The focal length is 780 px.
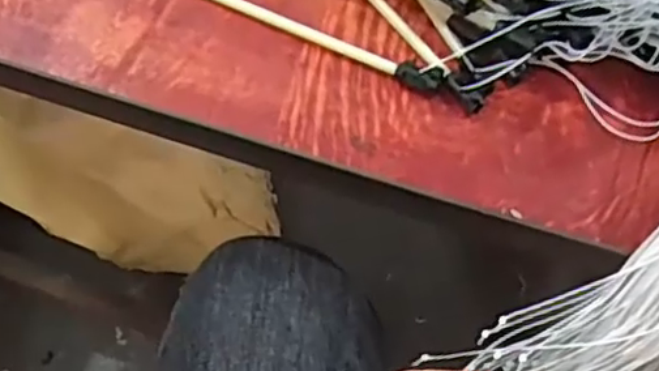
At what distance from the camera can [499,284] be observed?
3.233 feet

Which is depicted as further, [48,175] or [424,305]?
[424,305]

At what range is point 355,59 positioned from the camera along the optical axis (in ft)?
1.34

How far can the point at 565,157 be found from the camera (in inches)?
15.01

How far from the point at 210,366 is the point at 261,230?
2.049ft

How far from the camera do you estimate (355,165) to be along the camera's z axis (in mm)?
380

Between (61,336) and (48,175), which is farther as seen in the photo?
(61,336)

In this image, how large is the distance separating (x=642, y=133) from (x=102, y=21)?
0.29 meters

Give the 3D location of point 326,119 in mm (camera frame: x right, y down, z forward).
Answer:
(-1, -33, 394)

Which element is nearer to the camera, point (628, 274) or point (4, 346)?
point (628, 274)

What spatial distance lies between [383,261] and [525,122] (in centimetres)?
64.7

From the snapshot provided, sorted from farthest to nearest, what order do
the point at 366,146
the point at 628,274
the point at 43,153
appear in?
the point at 43,153 > the point at 366,146 > the point at 628,274

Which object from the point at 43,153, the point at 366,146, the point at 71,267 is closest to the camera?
the point at 366,146

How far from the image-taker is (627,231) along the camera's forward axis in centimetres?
35.9

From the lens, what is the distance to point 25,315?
100.2cm

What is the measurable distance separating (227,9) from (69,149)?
46.0cm

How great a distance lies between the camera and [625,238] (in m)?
0.36

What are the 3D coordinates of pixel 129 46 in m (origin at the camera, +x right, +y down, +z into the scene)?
(-0.107, -0.074, 0.417)

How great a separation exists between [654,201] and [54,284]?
773 mm

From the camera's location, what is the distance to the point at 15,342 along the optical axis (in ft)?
3.27

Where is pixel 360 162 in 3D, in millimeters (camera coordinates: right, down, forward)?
(15, -11, 381)

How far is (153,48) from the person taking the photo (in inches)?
16.34

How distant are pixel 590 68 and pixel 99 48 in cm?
25.4
